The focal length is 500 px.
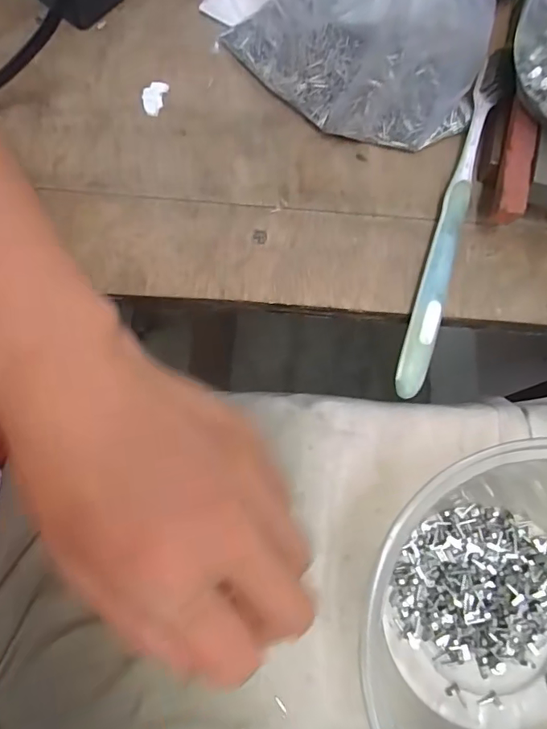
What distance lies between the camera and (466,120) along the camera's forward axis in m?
0.26

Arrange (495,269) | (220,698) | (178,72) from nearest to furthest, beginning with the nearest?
(220,698)
(495,269)
(178,72)

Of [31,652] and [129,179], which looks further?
[129,179]

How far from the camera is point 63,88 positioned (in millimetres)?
268

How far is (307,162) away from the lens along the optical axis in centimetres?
25.9

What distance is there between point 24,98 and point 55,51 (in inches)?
1.38

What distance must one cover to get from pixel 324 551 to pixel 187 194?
0.19m

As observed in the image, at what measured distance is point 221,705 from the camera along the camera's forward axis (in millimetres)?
217

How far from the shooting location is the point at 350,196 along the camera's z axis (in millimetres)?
254

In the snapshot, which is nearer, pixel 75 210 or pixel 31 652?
pixel 31 652

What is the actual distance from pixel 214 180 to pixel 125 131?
0.06 metres

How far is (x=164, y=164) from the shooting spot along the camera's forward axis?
10.18 inches

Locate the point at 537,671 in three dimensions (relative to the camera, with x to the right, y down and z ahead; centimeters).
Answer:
(12.1, 14.0, 22.8)

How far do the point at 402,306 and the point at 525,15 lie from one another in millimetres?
135

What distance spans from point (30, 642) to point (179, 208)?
8.34 inches

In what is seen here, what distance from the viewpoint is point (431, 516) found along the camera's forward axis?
0.805 feet

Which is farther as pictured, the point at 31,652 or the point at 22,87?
the point at 22,87

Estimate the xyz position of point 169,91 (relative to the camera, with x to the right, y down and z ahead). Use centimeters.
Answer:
(-5.6, -14.7, 26.9)

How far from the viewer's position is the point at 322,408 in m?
0.26

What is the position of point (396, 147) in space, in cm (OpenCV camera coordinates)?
(6.4, -11.3, 25.9)

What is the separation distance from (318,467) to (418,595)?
7.6 cm

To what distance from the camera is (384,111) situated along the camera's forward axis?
0.26 metres

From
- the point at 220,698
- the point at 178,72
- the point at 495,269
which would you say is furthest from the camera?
the point at 178,72
